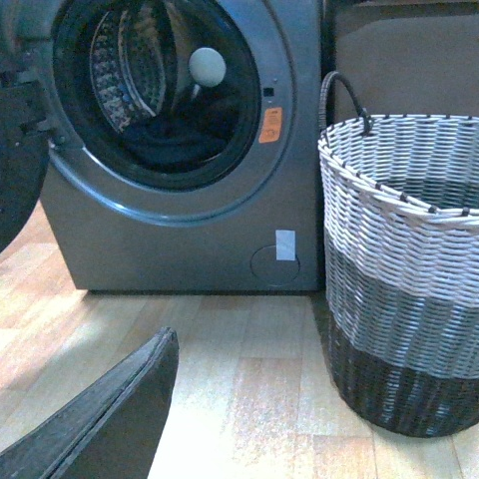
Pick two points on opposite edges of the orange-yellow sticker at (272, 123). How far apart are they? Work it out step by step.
True size ≈ 5.8 cm
Opposite edges: (269, 141), (275, 108)
Size in the image = √((275 - 269)² + (141 - 108)²) = 34 px
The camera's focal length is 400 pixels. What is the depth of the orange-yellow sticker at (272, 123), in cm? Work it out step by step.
Distance from the camera = focal length · true size / size in the image = 400 · 5.8 / 34 = 68.2 cm
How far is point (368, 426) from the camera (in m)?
0.660
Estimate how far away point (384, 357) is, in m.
0.576
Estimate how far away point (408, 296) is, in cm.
49.1
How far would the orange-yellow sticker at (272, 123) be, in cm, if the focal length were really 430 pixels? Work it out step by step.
Distance from the camera = focal length · true size / size in the image = 430 · 5.8 / 34 = 73.4 cm
